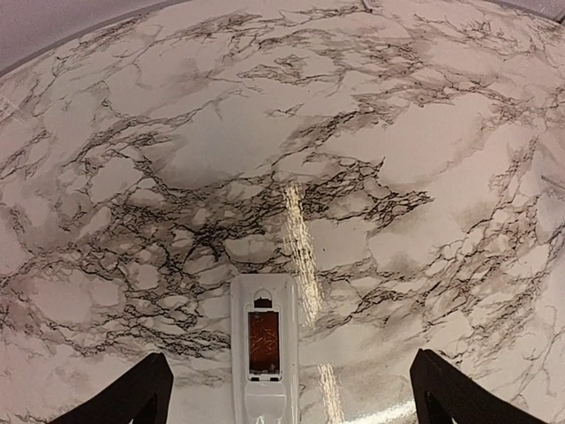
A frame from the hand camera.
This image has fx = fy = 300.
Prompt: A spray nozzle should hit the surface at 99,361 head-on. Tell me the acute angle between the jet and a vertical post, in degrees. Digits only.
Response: 0

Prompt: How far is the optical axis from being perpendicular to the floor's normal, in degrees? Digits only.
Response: 75

